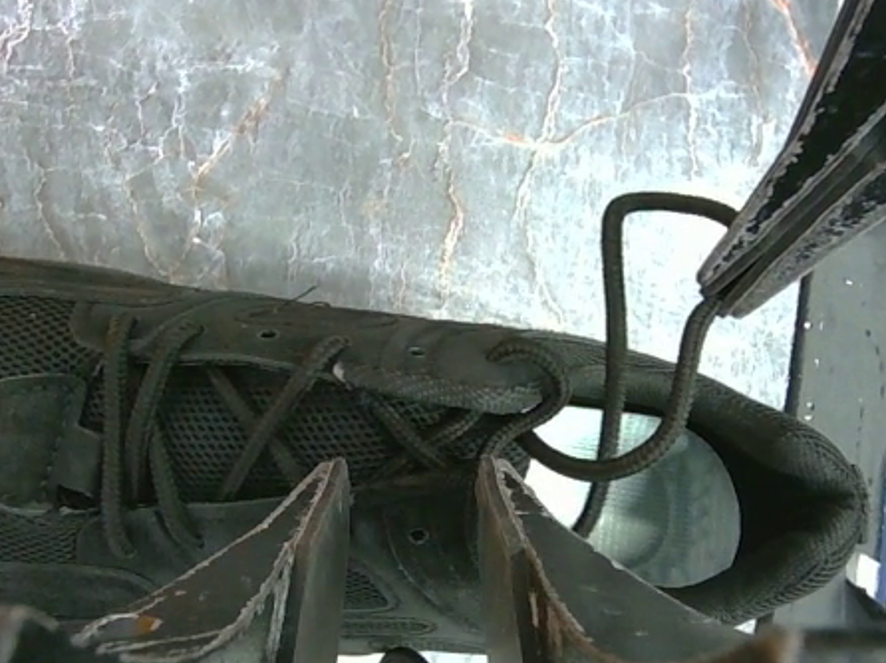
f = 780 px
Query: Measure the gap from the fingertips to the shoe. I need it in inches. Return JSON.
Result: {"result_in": 3.0}
